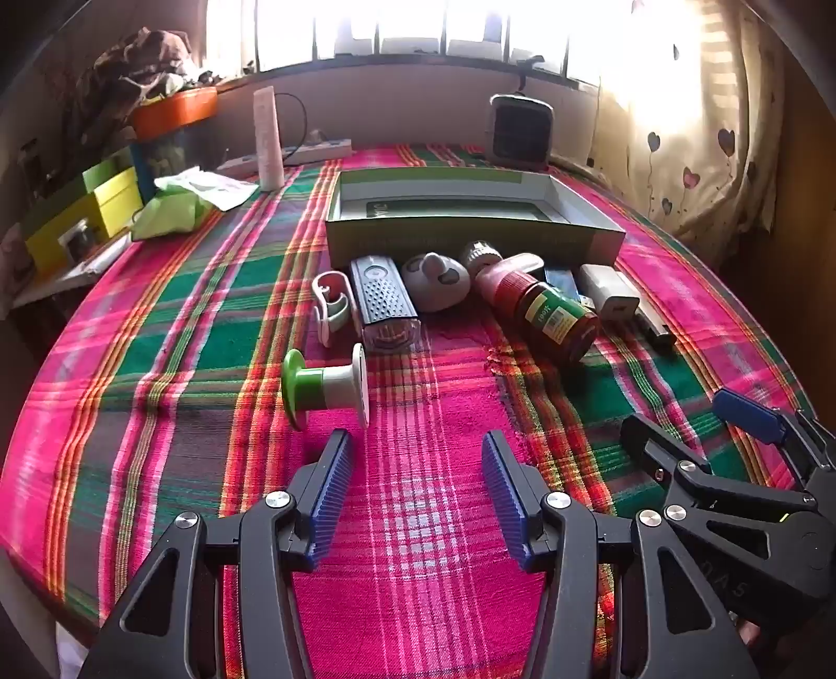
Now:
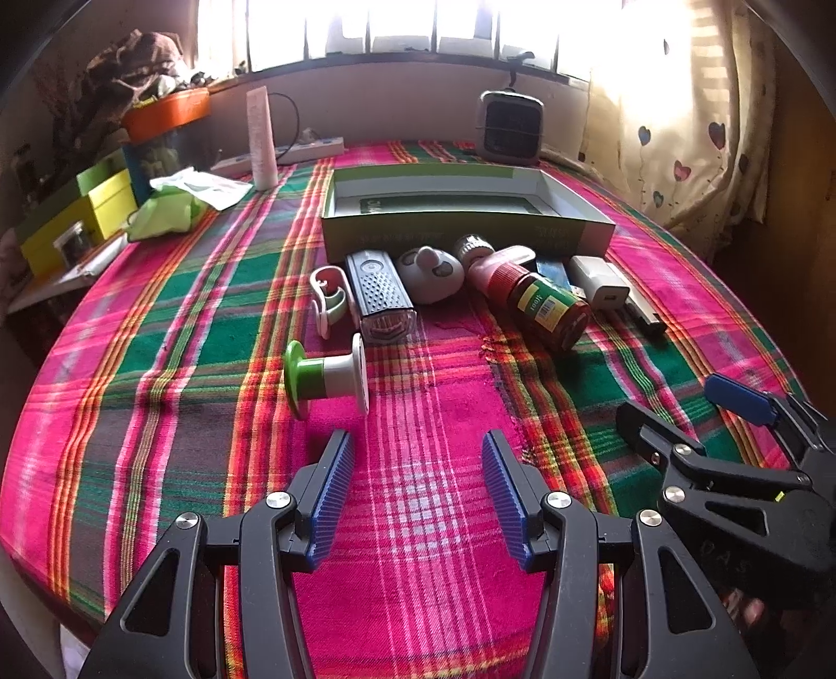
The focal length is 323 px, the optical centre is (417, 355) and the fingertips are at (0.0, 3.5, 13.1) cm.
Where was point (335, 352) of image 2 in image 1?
[336, 362]
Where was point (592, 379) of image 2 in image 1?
[599, 394]
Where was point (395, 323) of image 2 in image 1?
[398, 332]
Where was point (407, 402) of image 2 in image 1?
[409, 414]
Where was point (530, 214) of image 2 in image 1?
[538, 220]
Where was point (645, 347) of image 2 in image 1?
[654, 359]
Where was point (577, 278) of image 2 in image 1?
[586, 288]
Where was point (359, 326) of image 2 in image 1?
[361, 334]
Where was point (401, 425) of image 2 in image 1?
[402, 439]
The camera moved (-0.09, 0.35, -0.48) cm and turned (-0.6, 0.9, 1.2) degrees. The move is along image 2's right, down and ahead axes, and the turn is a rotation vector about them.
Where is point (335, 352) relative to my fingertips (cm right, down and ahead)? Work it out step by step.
Same point in image 1: (336, 362)
Lens distortion: small
With the camera's turn undone = (336, 362) rotated by (0.6, -0.9, -1.2) degrees = (331, 360)
Shift in y = 360 - 352 = 8 px, too small to triangulate
Depth by eye: about 16.1 cm
Right of the camera = (x - centre x) * depth / focal length = (335 - 417) * 16.1 / 323 = -4.1 cm
Down from the camera = (y - centre y) * depth / focal length = (352 - 355) * 16.1 / 323 = -0.1 cm
Offset = (right, down, depth) - fingertips = (-4.1, -0.1, 16.1) - (0.0, 3.5, 13.1) = (-4.1, -3.6, 3.0) cm
Would closing now pinch that exact spot? no
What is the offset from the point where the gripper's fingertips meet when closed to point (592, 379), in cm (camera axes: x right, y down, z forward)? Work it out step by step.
Same point in image 1: (599, 394)
Lens distortion: too large to triangulate
Depth by eye: about 15.2 cm
Right of the camera: about 9.2 cm
Down from the camera: about 1.3 cm
Offset = (right, down, depth) - fingertips = (9.2, 1.3, 15.2) - (0.0, 3.5, 13.1) = (9.2, -2.2, 2.1) cm
Would closing now pinch that exact spot? no
